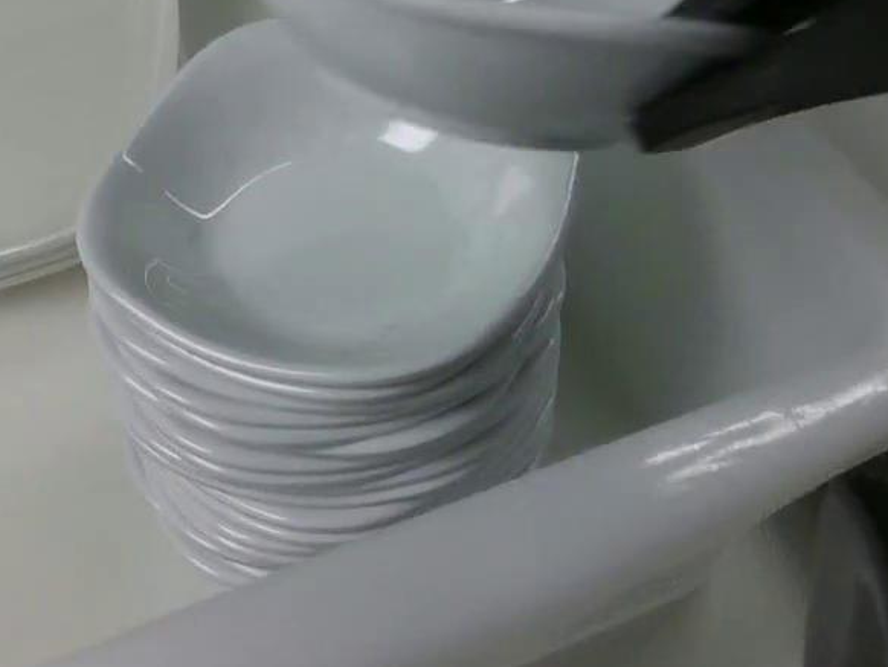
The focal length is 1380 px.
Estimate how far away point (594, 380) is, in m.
0.505
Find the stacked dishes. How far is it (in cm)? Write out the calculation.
Position in the image: (328, 273)
Endpoints: (102, 339), (566, 222)
Span in pixels = sqrt((566 - 102)^2 + (339 - 222)^2) = 479 px
Physical span: about 12.5 cm
Depth = focal length * physical span / span in pixels = 1380 * 12.5 / 479 = 36.0 cm
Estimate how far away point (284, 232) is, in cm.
38.3
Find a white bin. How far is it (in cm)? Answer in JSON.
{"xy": [785, 397], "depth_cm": 32.9}
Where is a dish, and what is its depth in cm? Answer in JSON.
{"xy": [467, 8], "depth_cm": 23.0}
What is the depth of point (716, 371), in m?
0.433
